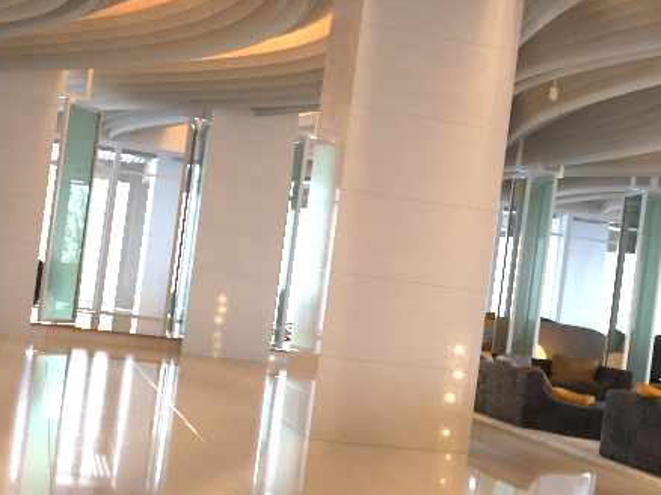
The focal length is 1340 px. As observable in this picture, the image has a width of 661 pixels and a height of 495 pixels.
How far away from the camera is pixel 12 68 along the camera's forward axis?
18.3 meters

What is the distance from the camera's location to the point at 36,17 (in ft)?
48.5

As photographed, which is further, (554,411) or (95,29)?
(95,29)

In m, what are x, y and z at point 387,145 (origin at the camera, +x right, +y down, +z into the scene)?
(0.43, -0.76, 10.09)

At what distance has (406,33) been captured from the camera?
10123mm

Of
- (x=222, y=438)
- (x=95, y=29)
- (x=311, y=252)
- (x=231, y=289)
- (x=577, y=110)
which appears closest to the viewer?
(x=222, y=438)

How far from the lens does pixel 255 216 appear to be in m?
19.6

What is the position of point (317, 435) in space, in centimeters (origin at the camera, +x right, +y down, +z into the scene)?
(-9, 140, 996)

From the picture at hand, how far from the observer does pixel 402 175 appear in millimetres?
10104

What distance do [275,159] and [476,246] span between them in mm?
9684

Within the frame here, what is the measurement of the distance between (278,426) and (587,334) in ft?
44.6

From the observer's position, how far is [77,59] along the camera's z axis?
56.0ft

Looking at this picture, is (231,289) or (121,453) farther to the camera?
(231,289)

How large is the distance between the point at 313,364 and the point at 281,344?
9.81 metres

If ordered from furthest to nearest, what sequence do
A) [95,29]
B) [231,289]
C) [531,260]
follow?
1. [531,260]
2. [231,289]
3. [95,29]

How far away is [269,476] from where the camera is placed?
7752 millimetres

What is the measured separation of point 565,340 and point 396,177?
14124mm

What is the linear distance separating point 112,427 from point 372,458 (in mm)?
1776

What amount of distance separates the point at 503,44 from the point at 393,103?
1001 millimetres

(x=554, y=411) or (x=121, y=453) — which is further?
(x=554, y=411)

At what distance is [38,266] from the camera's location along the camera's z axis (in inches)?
805

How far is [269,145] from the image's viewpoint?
19614 mm

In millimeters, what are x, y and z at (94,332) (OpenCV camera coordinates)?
(-3327, 1218, 19398)
